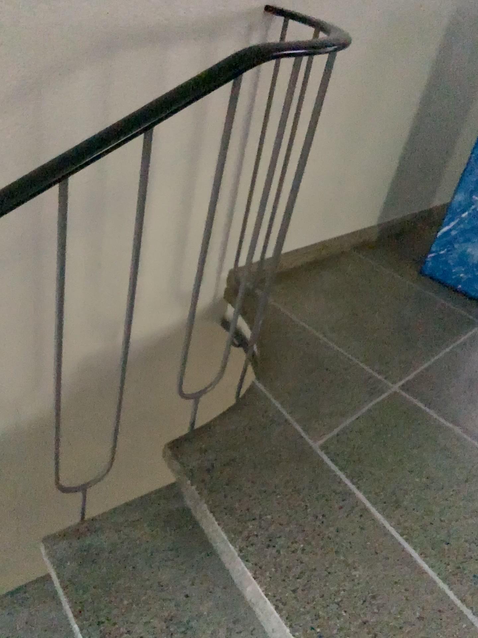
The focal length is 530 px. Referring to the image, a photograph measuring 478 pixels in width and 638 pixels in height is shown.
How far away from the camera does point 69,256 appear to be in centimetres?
143

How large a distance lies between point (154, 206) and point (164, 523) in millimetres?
887

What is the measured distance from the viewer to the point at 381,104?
2.12 metres

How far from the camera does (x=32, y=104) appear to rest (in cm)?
115

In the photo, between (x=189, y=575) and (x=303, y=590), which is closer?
(x=303, y=590)

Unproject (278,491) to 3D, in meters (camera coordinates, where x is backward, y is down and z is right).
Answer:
(-1.27, 0.43, 0.10)

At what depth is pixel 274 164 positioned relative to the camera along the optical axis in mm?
1357

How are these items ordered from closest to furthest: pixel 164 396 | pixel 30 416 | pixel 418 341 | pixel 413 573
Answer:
pixel 413 573, pixel 30 416, pixel 418 341, pixel 164 396

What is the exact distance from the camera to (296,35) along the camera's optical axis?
151 cm

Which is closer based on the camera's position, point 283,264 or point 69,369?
point 69,369

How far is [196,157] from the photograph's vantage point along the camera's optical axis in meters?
1.56

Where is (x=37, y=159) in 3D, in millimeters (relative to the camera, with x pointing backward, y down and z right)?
(-1209, -345, -454)

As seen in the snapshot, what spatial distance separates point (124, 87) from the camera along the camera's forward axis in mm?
1282

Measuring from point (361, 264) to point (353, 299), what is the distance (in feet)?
1.11

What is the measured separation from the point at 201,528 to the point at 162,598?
0.17 metres

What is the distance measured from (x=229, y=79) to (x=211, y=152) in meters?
0.69

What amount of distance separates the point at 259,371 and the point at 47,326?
628mm

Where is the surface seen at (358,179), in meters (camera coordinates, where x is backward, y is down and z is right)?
(-2.27, -0.56, 0.51)

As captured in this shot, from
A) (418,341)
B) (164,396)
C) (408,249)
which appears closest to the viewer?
(418,341)

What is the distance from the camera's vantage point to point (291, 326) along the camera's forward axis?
184 centimetres

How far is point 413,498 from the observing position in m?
1.33

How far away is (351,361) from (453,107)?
5.06 ft

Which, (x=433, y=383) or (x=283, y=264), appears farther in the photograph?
(x=283, y=264)
